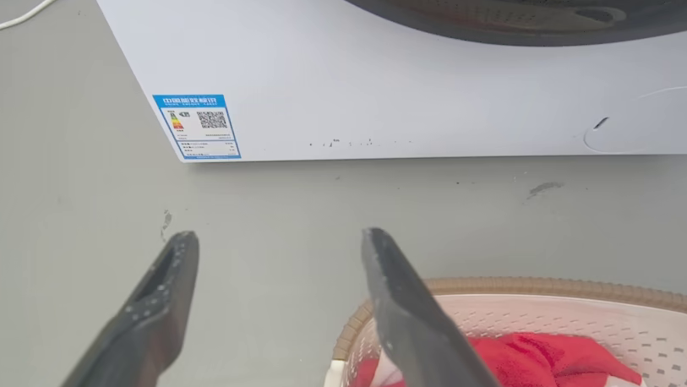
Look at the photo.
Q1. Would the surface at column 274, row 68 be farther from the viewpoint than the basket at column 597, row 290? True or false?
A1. True

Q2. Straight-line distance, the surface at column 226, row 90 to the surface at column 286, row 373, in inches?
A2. About 11.5 inches

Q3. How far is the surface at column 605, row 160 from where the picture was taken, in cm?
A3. About 55.7 centimeters

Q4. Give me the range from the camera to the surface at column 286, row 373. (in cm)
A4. About 41.8 centimeters

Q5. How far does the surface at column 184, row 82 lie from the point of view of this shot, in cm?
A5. About 38.2 centimeters

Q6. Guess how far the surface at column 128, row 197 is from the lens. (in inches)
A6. About 20.5 inches

